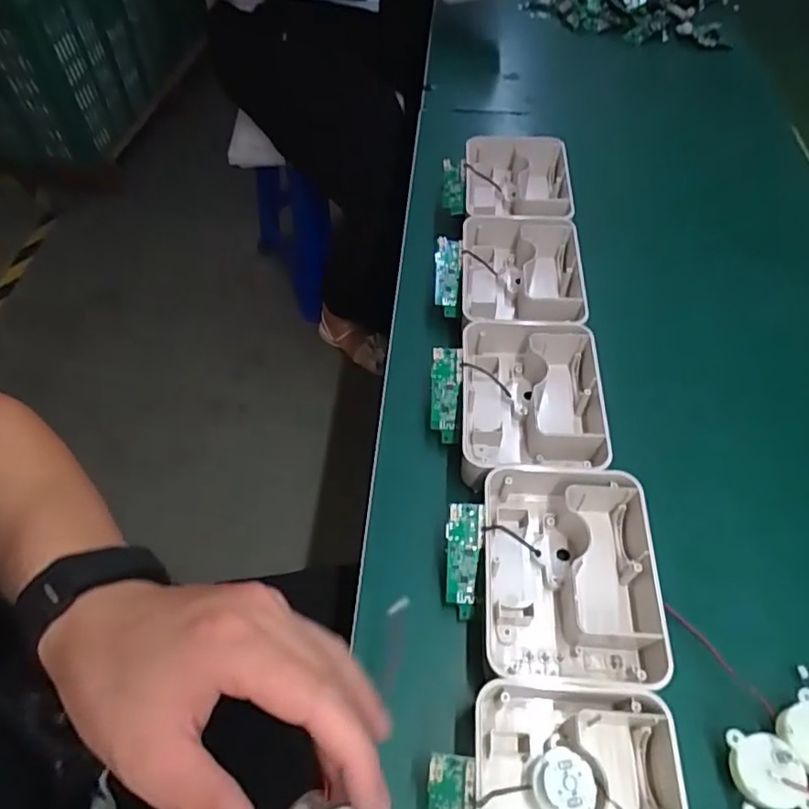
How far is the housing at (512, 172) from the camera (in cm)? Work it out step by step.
Edges: (465, 179), (570, 179)
Actual size ≈ 10.5 cm
Size in the image = 570 - 465 = 105 px
Focal length ≈ 580 px
Distance from the camera = focal length * actual size / size in the image = 580 * 10.5 / 105 = 58.0 cm
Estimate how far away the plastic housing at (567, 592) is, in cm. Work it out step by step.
Edges: (579, 470), (579, 681)
Actual size ≈ 12.9 cm
Size in the image = 681 - 470 = 211 px
Distance from the camera = focal length * actual size / size in the image = 580 * 12.9 / 211 = 35.5 cm
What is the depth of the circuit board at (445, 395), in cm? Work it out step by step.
Edges: (451, 348), (443, 444)
Actual size ≈ 7.2 cm
Size in the image = sqrt((451 - 443)^2 + (444 - 348)^2) = 96 px
Distance from the camera = focal length * actual size / size in the image = 580 * 7.2 / 96 = 43.5 cm
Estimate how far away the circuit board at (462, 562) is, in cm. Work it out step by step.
Edges: (465, 503), (460, 621)
Actual size ≈ 7.3 cm
Size in the image = sqrt((465 - 460)^2 + (621 - 503)^2) = 118 px
Distance from the camera = focal length * actual size / size in the image = 580 * 7.3 / 118 = 35.9 cm
